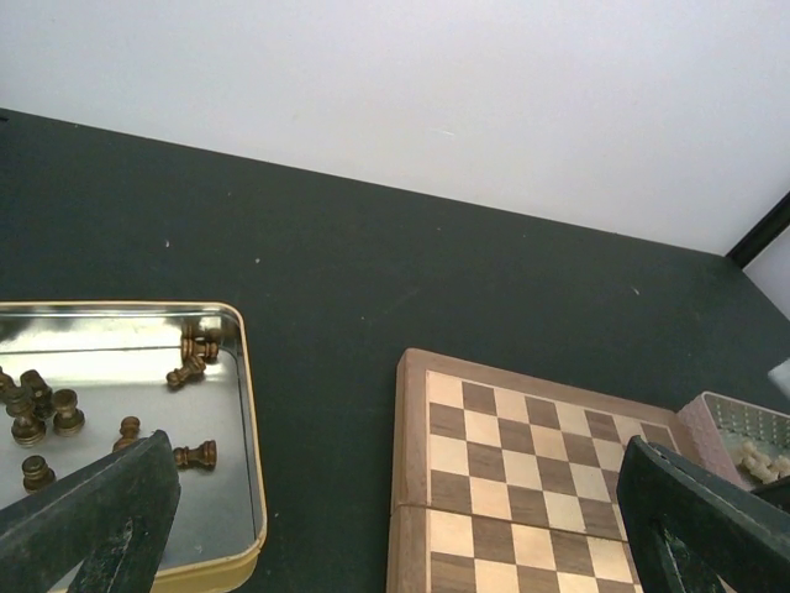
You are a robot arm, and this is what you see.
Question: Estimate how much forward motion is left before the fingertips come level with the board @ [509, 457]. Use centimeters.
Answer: The board @ [509, 457]: 22.0 cm.

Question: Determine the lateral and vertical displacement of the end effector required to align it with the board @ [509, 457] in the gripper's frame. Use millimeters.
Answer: You'd move 85 mm to the right and 205 mm down.

